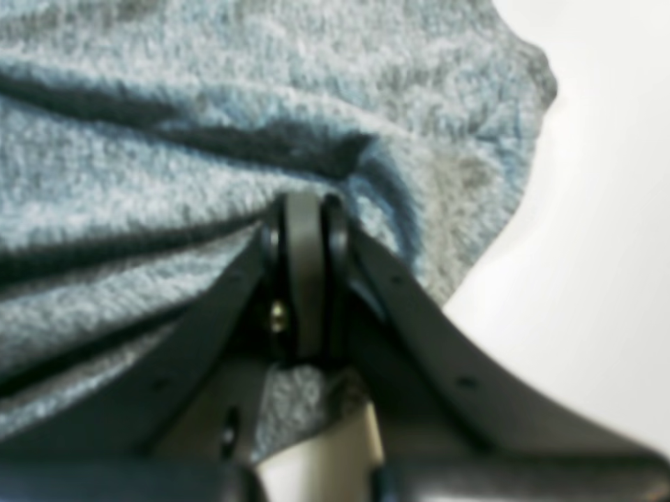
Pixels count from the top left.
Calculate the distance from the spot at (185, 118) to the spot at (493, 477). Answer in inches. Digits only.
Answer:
4.8
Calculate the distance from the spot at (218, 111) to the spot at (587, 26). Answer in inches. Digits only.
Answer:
6.2
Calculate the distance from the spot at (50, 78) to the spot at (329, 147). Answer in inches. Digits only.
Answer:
3.6
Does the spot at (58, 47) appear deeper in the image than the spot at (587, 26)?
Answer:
no
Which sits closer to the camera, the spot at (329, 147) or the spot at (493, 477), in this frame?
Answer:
spot at (493, 477)
